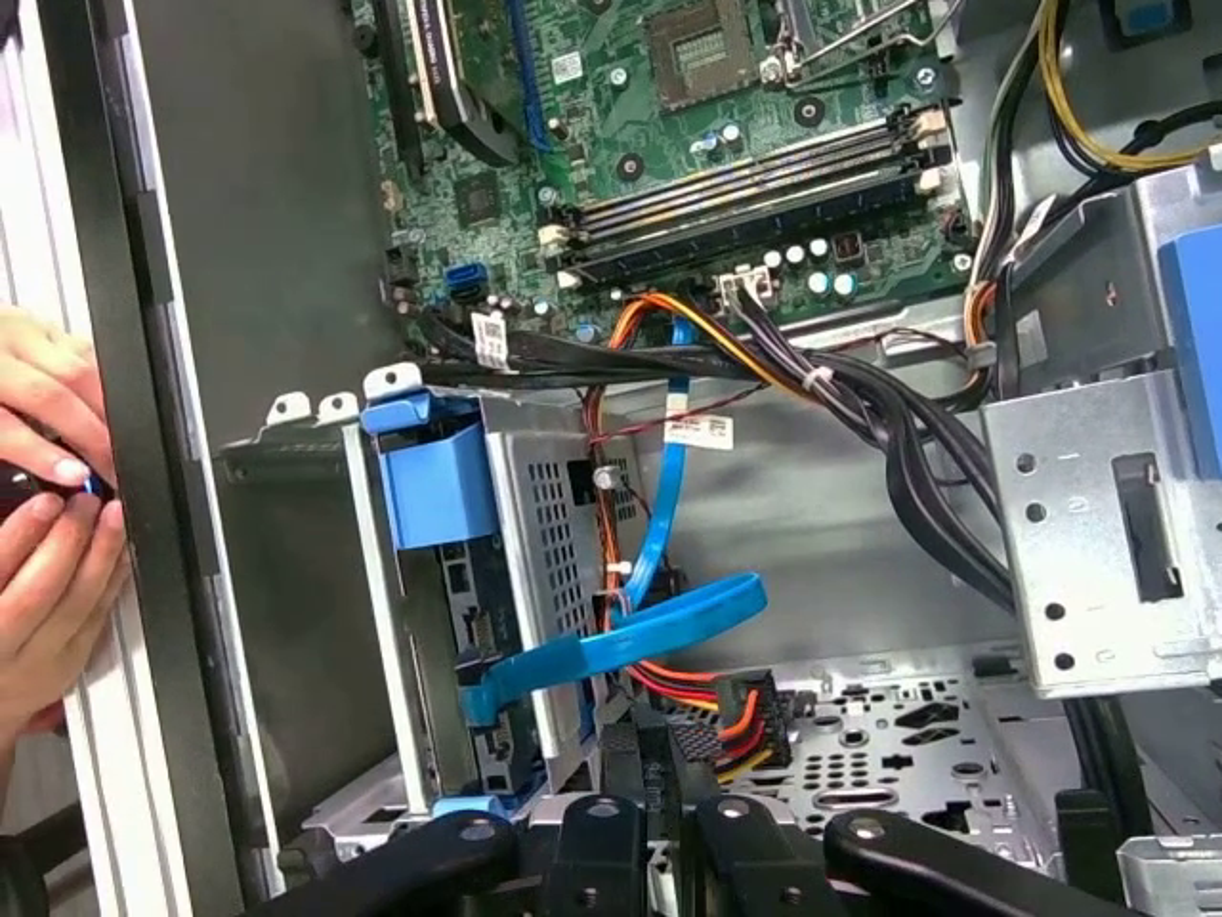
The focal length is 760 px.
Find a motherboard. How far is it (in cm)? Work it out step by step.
Position in the image: (583, 153)
Opposite edges: (380, 170), (955, 170)
Span in the image = 955 - 380 = 575 px
Real span ≈ 25.2 cm
Distance = focal length · real span / span in the image = 760 · 25.2 / 575 = 33.3 cm
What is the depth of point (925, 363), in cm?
30.3
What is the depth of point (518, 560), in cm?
20.2
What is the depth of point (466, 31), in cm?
27.7
